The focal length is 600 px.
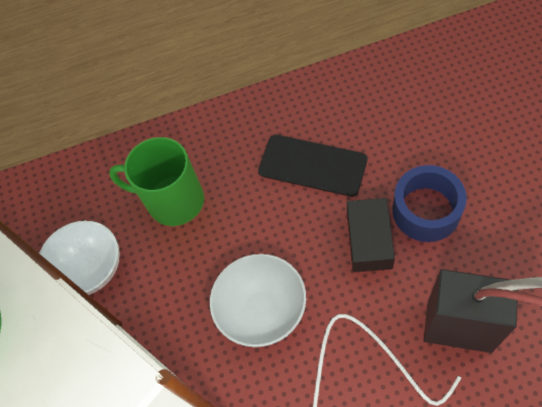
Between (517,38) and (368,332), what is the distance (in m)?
0.575

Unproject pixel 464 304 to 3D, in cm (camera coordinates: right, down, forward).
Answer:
(22.2, 11.6, 67.1)

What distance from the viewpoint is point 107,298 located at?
86.6 centimetres

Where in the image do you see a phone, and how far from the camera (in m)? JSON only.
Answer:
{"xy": [313, 165], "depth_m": 0.920}

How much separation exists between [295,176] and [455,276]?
316 mm

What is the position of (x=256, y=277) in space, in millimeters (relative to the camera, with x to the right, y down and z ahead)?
(-19, 103, 841)

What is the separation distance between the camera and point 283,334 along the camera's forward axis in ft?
2.575

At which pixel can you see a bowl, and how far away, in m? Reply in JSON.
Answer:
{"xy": [84, 253], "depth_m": 0.898}

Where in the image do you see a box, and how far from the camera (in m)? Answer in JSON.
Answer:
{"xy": [369, 235], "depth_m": 0.821}

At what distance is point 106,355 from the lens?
43.8 cm

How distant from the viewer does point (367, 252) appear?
81.0 cm

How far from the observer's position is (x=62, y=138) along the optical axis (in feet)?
6.750

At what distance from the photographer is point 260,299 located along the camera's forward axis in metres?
0.835

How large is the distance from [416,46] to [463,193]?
1.035 ft

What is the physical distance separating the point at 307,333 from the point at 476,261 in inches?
10.25

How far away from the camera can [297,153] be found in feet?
3.062

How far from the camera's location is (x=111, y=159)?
3.198ft
